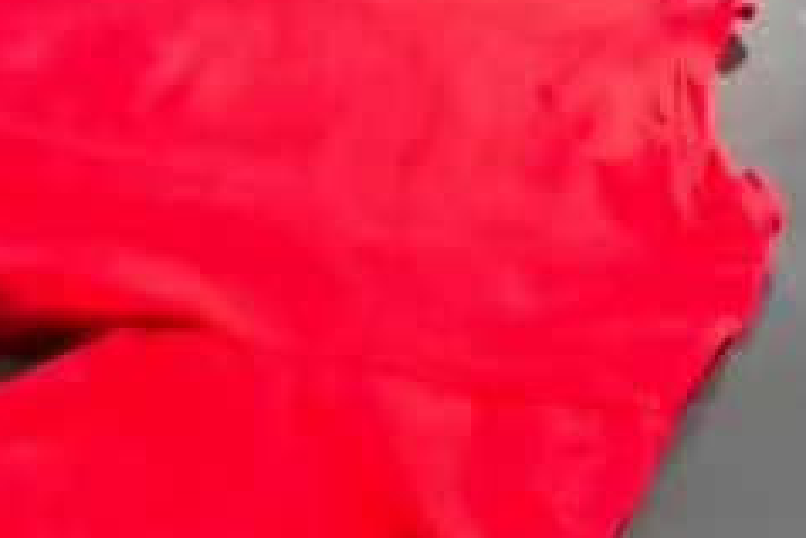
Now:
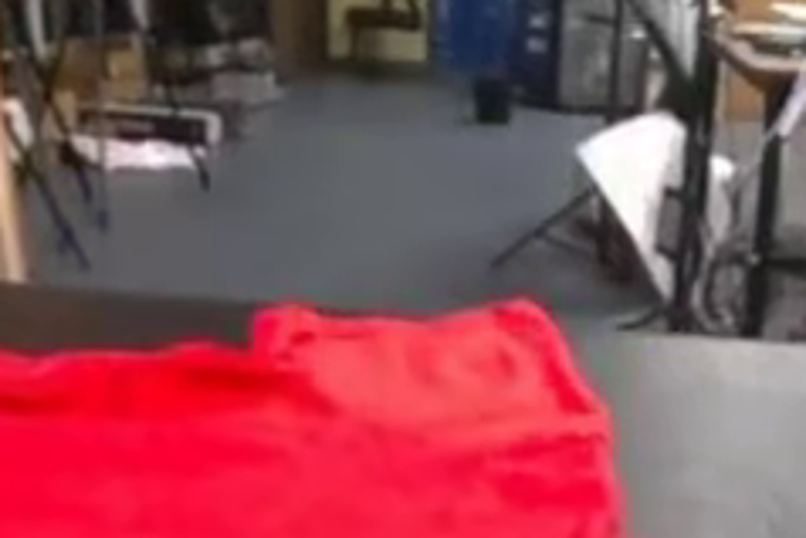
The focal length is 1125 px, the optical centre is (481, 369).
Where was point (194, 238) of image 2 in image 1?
out of view
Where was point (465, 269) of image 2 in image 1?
out of view
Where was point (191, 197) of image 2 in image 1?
out of view
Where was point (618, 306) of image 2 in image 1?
out of view
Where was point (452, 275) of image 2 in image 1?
out of view
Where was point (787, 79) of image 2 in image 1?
out of view
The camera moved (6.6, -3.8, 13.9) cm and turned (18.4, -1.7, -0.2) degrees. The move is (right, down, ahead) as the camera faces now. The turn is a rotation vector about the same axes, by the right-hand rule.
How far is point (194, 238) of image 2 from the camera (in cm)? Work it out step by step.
Match in image 1: out of view, so can't triangulate
Estimated depth ≈ 360.6 cm
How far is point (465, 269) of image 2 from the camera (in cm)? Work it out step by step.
Match in image 1: out of view, so can't triangulate
Estimated depth ≈ 334.6 cm
